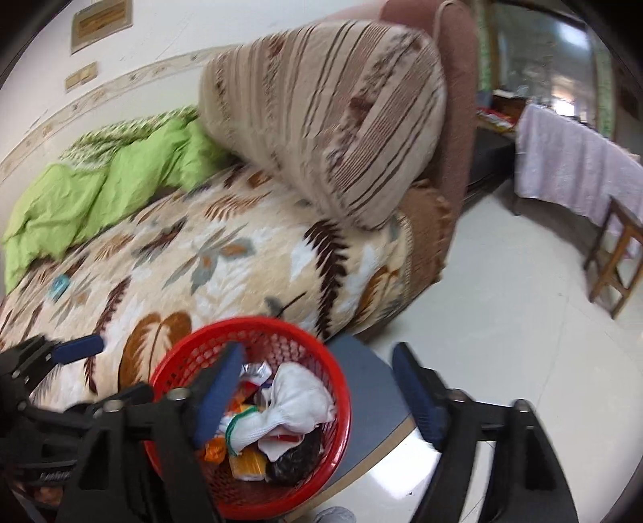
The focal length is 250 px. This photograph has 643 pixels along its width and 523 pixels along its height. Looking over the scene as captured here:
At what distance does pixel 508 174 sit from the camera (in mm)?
1483

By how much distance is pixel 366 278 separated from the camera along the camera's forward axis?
0.381 m

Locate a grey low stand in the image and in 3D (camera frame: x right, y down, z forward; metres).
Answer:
[373, 398], at (0.089, 0.192, 0.352)

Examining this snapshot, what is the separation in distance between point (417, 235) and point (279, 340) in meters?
0.322

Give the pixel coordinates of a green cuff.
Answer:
(232, 427)

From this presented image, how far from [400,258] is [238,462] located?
16.05 inches

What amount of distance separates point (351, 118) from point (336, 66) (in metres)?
0.085

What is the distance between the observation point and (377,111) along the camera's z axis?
23.6 centimetres

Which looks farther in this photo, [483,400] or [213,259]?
[483,400]

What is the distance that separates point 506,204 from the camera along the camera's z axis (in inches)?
51.09

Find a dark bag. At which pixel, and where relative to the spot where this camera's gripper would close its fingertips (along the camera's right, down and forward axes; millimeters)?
[293, 459], offset (-26, 154, 77)

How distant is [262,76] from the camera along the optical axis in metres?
0.365

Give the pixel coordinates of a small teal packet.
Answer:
(58,288)

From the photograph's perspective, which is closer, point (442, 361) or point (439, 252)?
point (439, 252)

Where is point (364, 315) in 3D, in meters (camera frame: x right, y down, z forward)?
(0.085, 0.070, 0.440)

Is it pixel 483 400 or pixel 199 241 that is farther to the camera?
pixel 483 400

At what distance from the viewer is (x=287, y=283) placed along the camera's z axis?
1.077 ft

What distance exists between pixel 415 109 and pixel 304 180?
8.63 inches

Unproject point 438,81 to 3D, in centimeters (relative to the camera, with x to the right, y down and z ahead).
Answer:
(16.6, -26.7, 22.7)

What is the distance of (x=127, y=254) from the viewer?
42.9 centimetres

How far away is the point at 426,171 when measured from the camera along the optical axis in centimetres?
49.5
